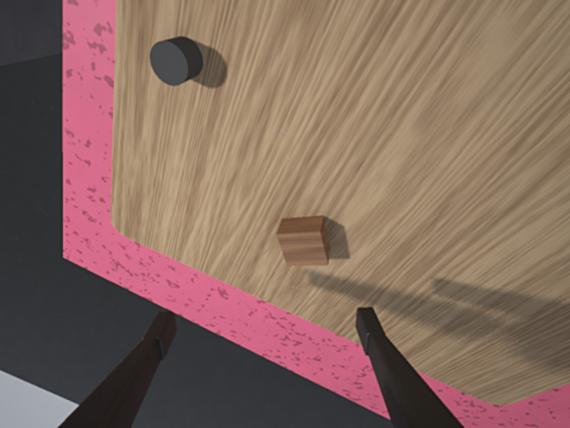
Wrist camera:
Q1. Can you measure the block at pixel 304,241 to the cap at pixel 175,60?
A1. 0.133 metres

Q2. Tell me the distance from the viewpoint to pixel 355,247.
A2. 0.228 metres

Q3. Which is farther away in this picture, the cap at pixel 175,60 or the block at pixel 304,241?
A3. The block

